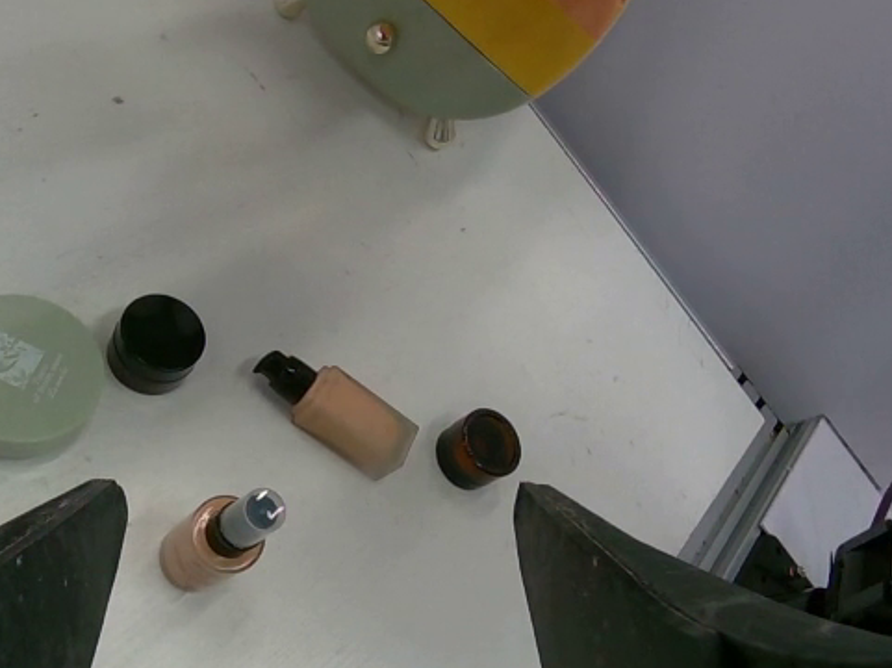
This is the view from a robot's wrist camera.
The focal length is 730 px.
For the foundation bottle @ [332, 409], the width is 4.0 cm.
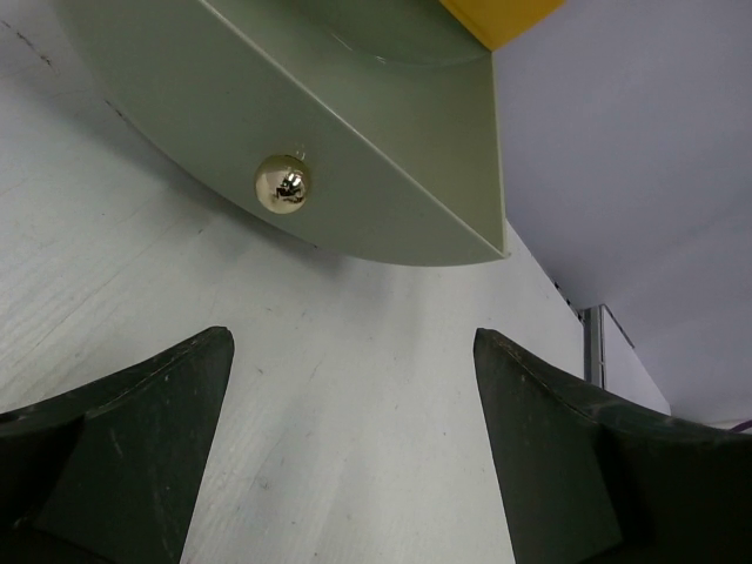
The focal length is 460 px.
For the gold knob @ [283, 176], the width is 2.1 cm.
